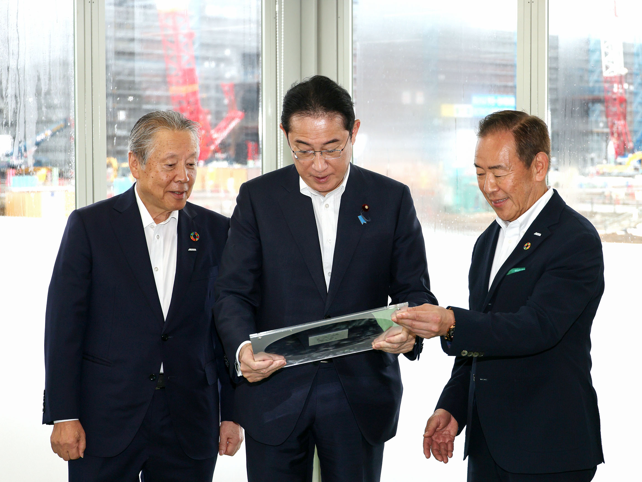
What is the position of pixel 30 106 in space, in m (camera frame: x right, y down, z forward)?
(-1.42, -0.66, 3.15)

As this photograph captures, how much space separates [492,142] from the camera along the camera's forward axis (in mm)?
2092

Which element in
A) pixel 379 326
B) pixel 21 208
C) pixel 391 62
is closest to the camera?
pixel 379 326

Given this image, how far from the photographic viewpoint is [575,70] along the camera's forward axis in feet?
11.0

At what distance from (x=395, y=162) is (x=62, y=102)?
1897 millimetres

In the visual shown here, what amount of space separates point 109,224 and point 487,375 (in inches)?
55.3

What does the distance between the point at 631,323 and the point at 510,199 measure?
5.23ft

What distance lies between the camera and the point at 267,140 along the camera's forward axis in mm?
4086

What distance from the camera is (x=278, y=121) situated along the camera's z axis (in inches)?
162

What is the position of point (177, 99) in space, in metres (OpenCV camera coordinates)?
(-0.81, -0.80, 3.67)

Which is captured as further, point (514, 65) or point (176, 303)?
point (514, 65)

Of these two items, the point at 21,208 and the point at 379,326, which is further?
the point at 21,208

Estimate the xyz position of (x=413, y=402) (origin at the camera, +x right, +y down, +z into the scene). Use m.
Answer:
(0.55, 0.97, 3.86)

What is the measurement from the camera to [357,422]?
6.93 feet

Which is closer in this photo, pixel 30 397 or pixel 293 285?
pixel 293 285

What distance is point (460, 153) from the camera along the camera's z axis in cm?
371

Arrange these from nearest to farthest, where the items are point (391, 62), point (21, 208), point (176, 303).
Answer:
point (176, 303) → point (21, 208) → point (391, 62)

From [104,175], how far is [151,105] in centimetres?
49

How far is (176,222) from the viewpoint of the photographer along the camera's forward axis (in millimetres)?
2451

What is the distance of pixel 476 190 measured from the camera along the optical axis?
3682 mm

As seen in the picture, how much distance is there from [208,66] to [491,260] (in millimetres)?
2313

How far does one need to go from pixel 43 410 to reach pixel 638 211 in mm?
2861

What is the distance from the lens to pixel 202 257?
94.7 inches
